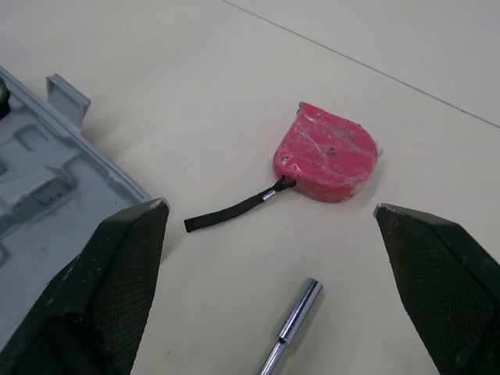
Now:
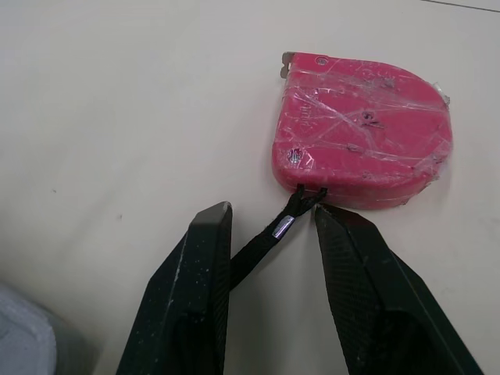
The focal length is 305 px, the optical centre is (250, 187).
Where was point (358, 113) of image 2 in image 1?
[326, 146]
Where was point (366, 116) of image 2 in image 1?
[331, 149]
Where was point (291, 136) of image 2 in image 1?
[286, 149]
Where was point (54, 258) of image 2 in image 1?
[146, 180]
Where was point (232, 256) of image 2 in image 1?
[237, 203]
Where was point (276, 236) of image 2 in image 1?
[263, 198]
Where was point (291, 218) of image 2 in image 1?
[274, 191]
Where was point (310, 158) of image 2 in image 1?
[292, 163]
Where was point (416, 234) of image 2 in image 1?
[340, 220]
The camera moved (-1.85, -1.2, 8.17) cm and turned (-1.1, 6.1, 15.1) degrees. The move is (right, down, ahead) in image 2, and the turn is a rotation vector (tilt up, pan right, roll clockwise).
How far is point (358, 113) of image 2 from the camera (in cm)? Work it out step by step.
In image 1: (326, 146)
Lens distortion: small
Without the rotation = (326, 146) rotated by (1.1, -6.1, -15.1) degrees = (279, 127)
Shift in x = 279 − 358 = -79 px
Pixels from centre = 279 − 250 = 29 px
Depth = (focal length × move right − pixels from centre × move ahead) ÷ shift = (305 × (-1.85) − 29 × 8.17) ÷ (-79) = (-564.25 − 236.93) ÷ (-79) = -801.18 ÷ (-79) = 10.1 cm
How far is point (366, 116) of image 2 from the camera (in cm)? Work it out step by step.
In image 1: (331, 149)
Lens distortion: small
Without the rotation = (331, 149) rotated by (1.1, -6.1, -15.1) degrees = (285, 129)
Shift in x = 285 − 366 = -81 px
Pixels from centre = 285 − 250 = 35 px
Depth = (focal length × move right − pixels from centre × move ahead) ÷ shift = (305 × (-1.85) − 35 × 8.17) ÷ (-81) = (-564.25 − 285.95) ÷ (-81) = -850.2 ÷ (-81) = 10.5 cm
